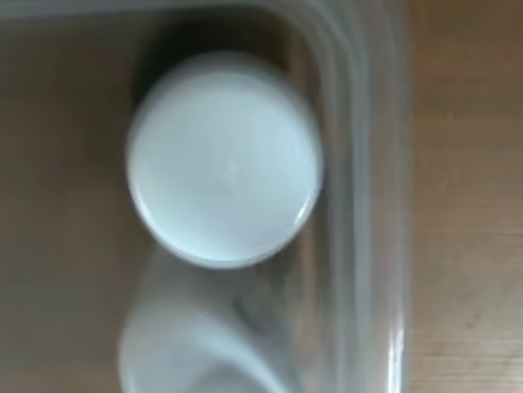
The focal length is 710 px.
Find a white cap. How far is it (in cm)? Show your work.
Location: (222, 135)
Endpoints: (151, 234), (294, 91)
Size in the image = sqrt((294 - 151)^2 + (234 - 91)^2) = 202 px
Real size ≈ 3.1 cm
Distance from the camera = focal length * real size / size in the image = 710 * 3.1 / 202 = 10.9 cm
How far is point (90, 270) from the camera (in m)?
0.234
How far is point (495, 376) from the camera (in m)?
0.247
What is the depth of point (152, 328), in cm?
13.4
